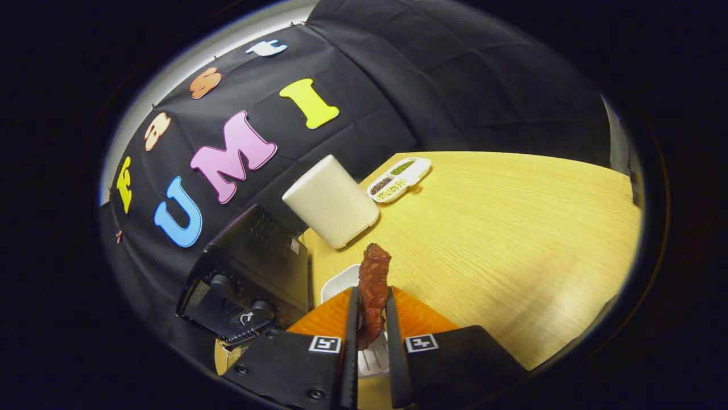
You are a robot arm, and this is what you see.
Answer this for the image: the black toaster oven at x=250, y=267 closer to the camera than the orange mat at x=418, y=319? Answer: no
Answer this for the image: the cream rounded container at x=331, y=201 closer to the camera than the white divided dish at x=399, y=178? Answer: yes
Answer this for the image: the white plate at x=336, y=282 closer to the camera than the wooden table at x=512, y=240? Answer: no
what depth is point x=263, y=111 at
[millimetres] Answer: 611 millimetres
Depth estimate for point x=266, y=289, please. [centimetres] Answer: 19.9 centimetres
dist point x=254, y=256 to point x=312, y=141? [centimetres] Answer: 66.4 centimetres
